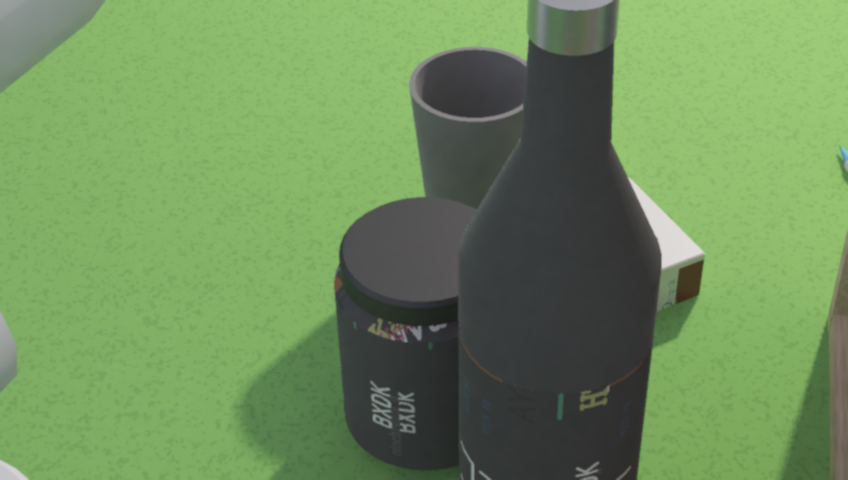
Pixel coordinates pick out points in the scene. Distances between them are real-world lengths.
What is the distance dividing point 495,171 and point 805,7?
36.4 centimetres

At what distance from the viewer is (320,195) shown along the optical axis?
86.9 centimetres

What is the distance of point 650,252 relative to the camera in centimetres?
53.0

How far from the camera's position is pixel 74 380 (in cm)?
75.8

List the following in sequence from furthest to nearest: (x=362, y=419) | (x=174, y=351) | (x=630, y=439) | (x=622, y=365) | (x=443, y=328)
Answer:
(x=174, y=351)
(x=362, y=419)
(x=443, y=328)
(x=630, y=439)
(x=622, y=365)

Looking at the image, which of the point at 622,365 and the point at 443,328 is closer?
the point at 622,365

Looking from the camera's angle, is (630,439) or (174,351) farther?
(174,351)

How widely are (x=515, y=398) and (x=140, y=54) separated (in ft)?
1.732

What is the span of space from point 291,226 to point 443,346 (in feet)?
0.742

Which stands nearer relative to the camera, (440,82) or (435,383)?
(435,383)

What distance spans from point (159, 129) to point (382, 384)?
32.5 cm

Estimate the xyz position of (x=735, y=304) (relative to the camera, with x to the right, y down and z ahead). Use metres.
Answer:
(0.169, 0.035, 0.791)

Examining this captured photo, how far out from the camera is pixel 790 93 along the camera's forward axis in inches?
36.94

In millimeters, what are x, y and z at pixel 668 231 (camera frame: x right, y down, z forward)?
(132, -5, 790)

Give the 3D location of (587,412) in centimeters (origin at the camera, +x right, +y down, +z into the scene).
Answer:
(6.2, 6.5, 54.9)

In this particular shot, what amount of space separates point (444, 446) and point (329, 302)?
140mm

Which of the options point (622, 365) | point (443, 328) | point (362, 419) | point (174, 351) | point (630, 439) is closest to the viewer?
point (622, 365)

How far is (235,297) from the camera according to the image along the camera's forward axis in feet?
2.635

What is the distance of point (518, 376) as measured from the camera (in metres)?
0.540

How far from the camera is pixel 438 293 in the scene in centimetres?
63.8

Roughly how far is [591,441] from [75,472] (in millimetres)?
281

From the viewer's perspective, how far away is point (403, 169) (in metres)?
0.886

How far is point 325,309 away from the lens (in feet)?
2.607
